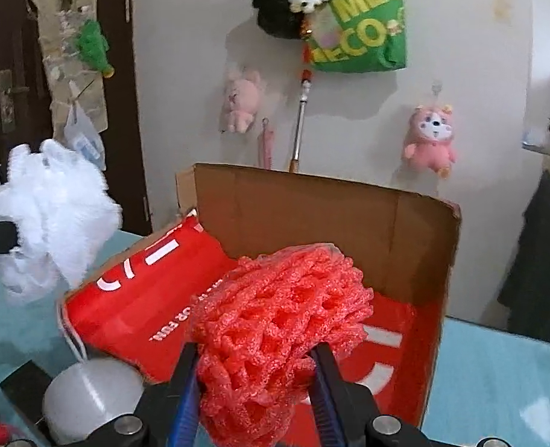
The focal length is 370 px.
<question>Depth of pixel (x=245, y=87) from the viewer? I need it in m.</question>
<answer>1.430m.</answer>
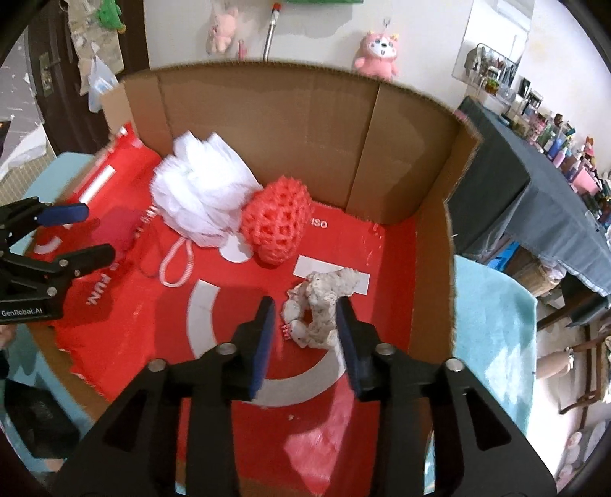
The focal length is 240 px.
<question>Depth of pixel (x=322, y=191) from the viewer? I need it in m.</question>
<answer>0.224m.</answer>
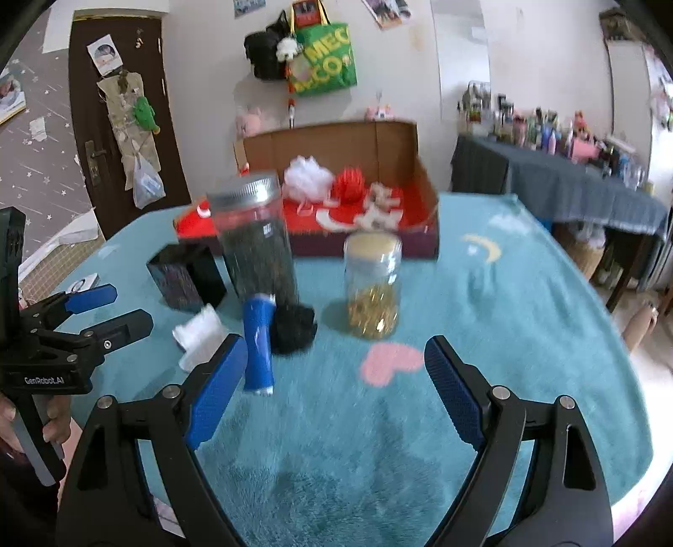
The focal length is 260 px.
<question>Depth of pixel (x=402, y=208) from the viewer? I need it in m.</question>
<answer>0.408m.</answer>
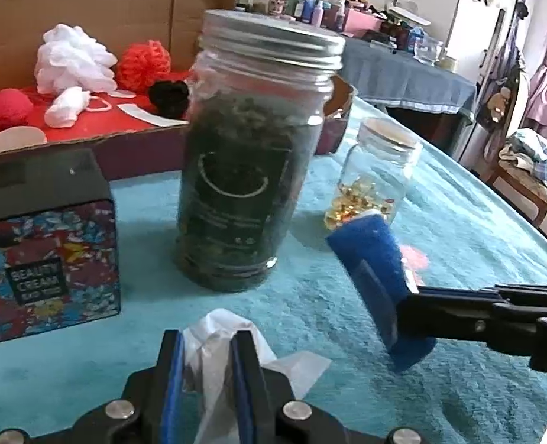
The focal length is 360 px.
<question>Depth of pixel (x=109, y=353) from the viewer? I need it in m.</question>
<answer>0.133m.</answer>
